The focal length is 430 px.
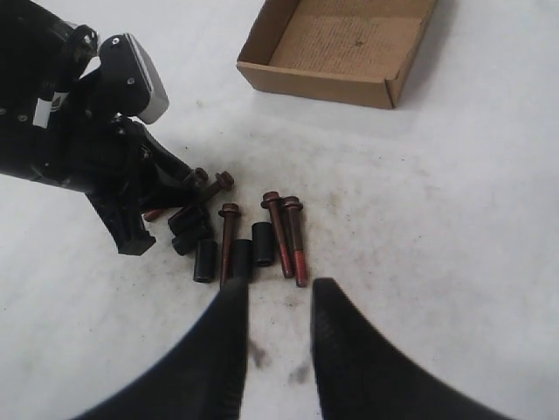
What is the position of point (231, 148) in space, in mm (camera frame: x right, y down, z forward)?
(-49, -41, 425)

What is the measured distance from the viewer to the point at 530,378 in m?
0.261

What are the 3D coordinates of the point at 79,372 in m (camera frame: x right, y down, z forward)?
(-0.175, 0.159, 0.377)

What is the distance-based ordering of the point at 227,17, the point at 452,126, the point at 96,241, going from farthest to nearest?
the point at 227,17 → the point at 96,241 → the point at 452,126

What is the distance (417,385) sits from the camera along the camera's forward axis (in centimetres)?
6.9

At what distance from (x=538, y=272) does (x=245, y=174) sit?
0.804 feet

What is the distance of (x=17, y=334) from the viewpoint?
421mm

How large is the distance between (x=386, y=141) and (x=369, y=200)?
5.6 centimetres

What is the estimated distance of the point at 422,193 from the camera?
1.098ft

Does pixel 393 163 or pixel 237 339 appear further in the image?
pixel 393 163

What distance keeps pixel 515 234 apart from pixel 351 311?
0.248 m

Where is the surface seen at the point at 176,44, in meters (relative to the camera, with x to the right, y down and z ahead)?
(-0.126, -0.178, 0.528)

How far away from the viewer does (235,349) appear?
3.56 inches

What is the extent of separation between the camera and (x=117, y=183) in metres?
0.318

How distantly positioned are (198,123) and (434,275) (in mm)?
279

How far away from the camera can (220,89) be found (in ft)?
1.528

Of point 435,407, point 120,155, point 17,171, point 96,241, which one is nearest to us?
point 435,407

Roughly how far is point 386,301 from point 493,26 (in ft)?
0.836

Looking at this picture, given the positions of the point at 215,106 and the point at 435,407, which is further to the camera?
the point at 215,106

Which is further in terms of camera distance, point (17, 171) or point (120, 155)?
point (120, 155)

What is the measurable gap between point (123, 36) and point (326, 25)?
0.747 feet

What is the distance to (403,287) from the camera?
0.310 m

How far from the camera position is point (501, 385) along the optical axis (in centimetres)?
26.5
